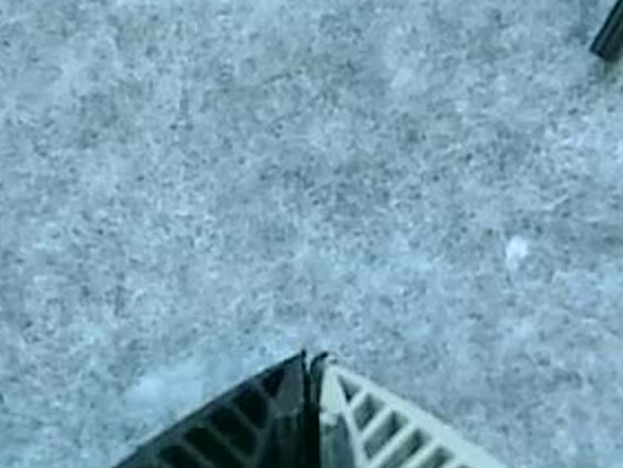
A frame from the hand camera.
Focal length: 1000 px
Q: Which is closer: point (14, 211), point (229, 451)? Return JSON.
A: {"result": "point (229, 451)"}
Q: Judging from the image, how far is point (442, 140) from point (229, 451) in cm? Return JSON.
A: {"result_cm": 6.2}
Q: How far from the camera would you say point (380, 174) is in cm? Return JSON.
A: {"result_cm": 15.2}
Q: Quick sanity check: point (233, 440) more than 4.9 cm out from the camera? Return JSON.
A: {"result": true}
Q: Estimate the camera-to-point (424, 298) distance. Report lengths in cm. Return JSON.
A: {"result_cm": 14.9}
